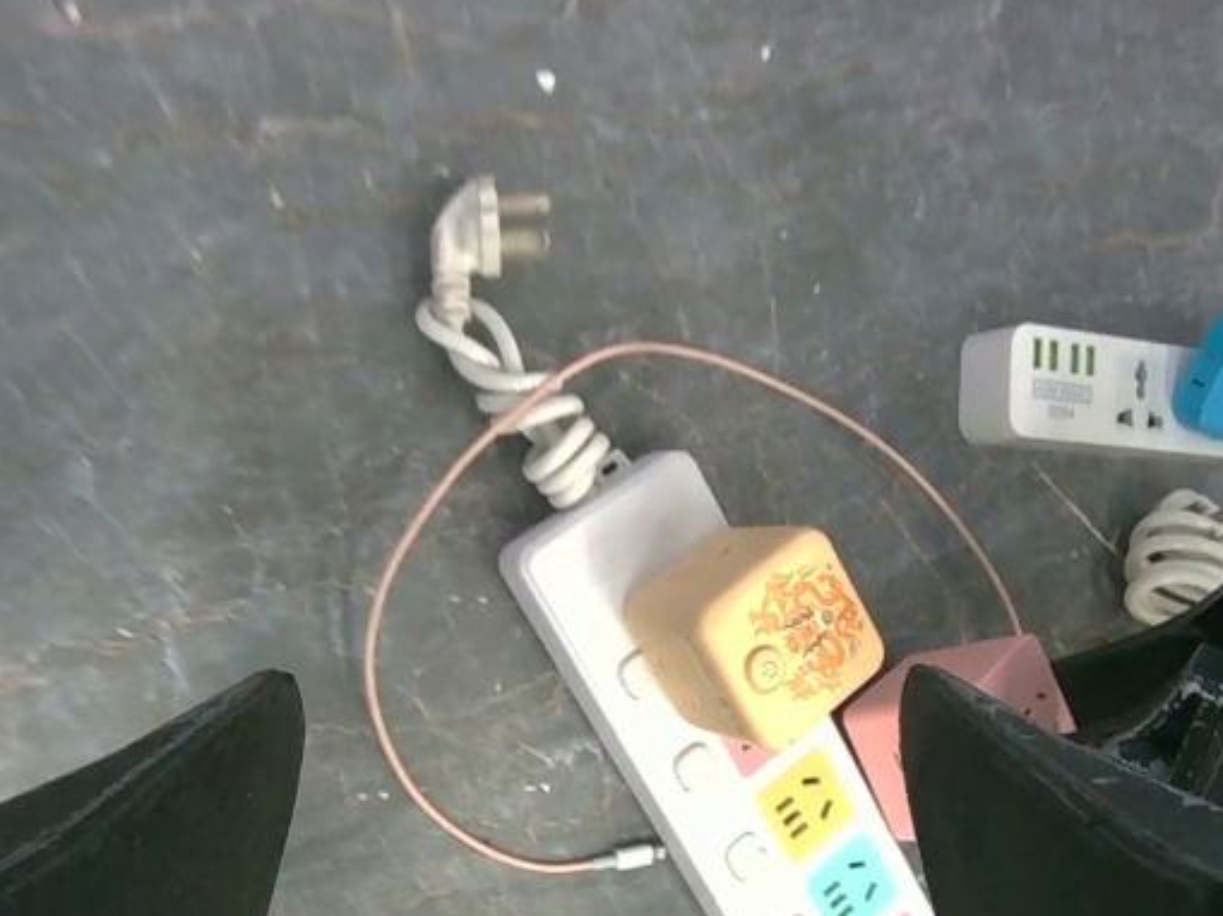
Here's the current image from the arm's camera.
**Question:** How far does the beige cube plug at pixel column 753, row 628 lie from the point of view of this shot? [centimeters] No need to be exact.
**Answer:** 32

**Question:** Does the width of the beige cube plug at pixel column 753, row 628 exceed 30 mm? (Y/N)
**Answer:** Y

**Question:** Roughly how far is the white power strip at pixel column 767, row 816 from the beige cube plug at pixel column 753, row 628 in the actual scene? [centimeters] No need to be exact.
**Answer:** 11

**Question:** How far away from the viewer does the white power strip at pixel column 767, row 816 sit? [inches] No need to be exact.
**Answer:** 16

